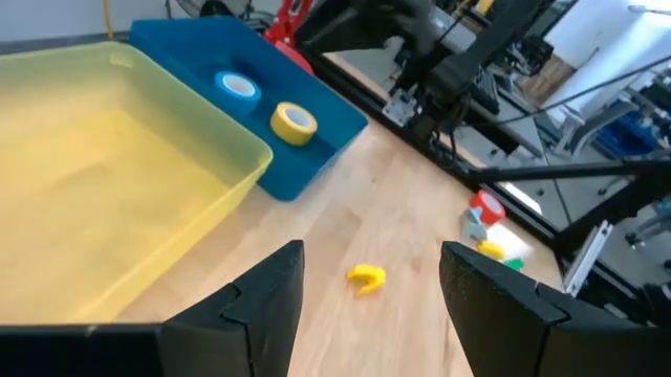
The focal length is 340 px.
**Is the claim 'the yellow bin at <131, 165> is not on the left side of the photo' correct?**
no

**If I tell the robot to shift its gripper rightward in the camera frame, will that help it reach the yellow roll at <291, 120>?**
no

